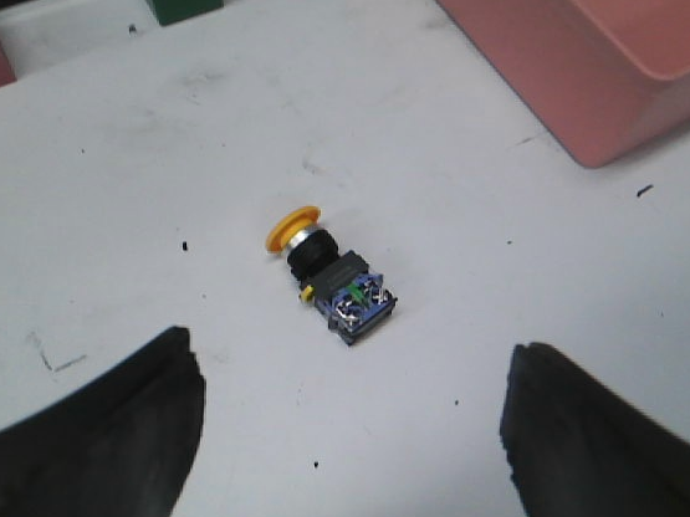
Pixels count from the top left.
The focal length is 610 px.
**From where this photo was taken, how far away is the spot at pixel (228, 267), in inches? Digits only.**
14.3

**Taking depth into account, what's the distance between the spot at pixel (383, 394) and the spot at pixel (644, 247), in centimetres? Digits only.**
18.8

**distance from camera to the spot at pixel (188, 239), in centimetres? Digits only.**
37.0

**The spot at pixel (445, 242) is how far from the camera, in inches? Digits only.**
14.7

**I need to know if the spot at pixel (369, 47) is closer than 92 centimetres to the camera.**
yes

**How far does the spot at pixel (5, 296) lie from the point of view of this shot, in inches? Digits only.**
13.8

